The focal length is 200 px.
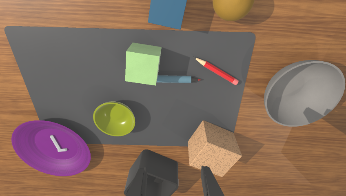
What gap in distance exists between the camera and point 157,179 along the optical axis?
513 mm

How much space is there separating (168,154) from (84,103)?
0.221 m

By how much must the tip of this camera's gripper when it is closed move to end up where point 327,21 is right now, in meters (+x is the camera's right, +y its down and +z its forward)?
(0.248, -0.172, 0.186)

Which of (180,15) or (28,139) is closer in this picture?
(180,15)

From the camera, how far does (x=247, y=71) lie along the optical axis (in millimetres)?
362

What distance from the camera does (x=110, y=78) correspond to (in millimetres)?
372

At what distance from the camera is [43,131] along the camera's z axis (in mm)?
435

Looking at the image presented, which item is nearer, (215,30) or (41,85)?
(215,30)

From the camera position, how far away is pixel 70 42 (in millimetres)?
339

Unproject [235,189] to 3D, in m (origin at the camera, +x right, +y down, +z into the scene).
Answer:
(0.169, 0.251, 0.536)

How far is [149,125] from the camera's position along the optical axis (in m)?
0.427

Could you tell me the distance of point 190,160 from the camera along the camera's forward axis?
0.395 m

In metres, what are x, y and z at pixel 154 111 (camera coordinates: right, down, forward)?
(-0.038, 0.028, 0.408)

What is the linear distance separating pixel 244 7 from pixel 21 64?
1.277ft

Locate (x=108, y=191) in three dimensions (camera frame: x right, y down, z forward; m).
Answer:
(-0.179, 0.260, 0.547)

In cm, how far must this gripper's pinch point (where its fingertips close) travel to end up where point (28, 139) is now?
45.0

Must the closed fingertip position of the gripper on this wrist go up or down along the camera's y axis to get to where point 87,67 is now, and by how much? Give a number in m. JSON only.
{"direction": "up", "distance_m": 0.106}

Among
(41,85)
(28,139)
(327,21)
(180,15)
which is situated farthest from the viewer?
(28,139)

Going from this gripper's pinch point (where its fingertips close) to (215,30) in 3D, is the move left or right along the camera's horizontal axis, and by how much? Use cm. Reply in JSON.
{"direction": "right", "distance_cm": 7.1}

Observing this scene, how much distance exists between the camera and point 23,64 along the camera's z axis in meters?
0.361

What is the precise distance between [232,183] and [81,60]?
0.467 meters

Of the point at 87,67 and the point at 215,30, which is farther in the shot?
the point at 87,67

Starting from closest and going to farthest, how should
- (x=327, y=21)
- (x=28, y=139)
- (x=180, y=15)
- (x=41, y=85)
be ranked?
(x=180, y=15), (x=327, y=21), (x=41, y=85), (x=28, y=139)

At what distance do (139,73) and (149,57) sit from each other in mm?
32

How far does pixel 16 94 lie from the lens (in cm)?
39.4

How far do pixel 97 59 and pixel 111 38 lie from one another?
4.6 cm

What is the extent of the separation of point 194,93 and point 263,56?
0.457 feet
